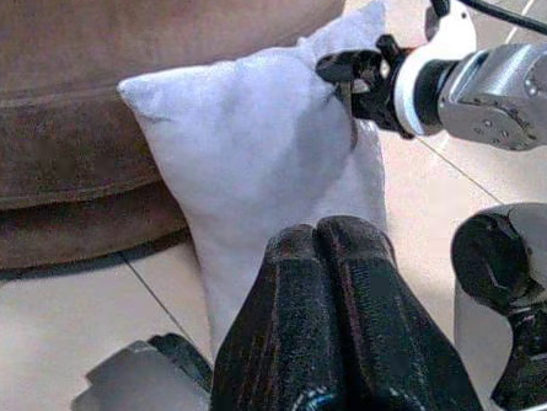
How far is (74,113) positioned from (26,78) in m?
0.045

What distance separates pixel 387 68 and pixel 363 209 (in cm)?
17.5

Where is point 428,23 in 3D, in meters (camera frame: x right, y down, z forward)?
(0.120, -0.141, 0.387)

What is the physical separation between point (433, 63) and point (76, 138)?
30.3 centimetres

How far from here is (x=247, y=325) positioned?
0.070 meters

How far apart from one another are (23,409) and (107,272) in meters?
0.178

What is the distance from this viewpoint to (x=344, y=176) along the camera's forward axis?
1.566ft

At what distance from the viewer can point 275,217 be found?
18.44 inches

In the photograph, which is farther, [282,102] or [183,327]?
[183,327]

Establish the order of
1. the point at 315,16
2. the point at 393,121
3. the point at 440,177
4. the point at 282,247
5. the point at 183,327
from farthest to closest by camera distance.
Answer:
the point at 440,177 > the point at 183,327 > the point at 315,16 > the point at 393,121 > the point at 282,247

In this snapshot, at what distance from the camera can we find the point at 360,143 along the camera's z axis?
46.8 centimetres

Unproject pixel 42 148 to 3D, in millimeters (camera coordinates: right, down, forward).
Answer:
(-204, -51, 441)

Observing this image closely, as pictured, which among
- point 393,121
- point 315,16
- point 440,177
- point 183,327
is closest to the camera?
point 393,121

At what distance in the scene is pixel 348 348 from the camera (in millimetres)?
63

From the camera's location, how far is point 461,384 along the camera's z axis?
6.1 cm

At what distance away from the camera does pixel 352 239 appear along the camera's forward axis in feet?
0.262

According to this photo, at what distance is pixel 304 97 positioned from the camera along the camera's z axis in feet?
1.382

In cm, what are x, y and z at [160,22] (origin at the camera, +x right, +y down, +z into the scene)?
(-9.7, -15.7, 42.6)

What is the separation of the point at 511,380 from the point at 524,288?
3.82 inches

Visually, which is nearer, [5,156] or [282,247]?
[282,247]

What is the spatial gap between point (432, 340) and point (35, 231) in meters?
0.598

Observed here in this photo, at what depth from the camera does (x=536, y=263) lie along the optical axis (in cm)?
38.0
